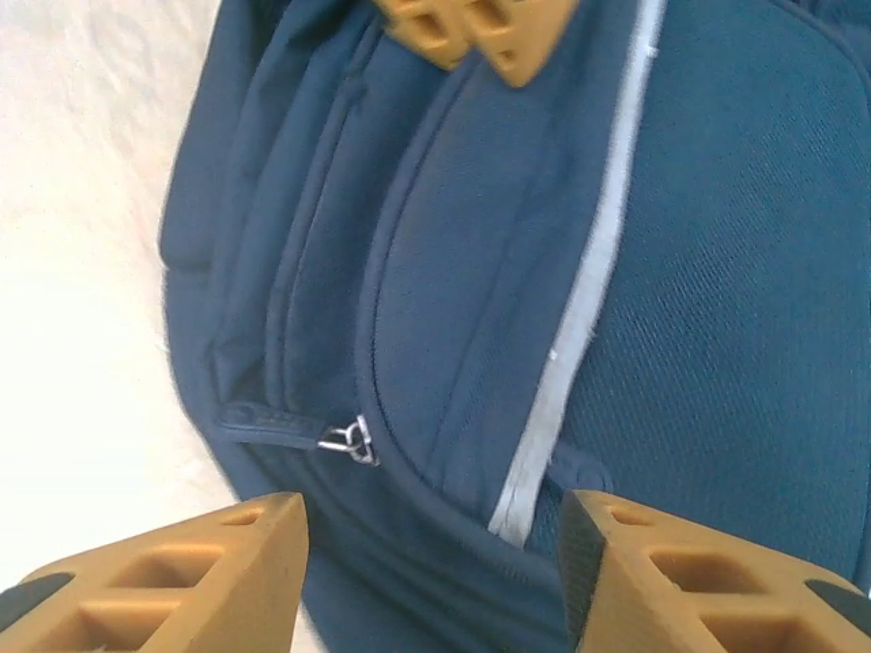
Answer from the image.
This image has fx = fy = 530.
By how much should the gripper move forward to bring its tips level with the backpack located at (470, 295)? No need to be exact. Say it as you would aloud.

Six centimetres

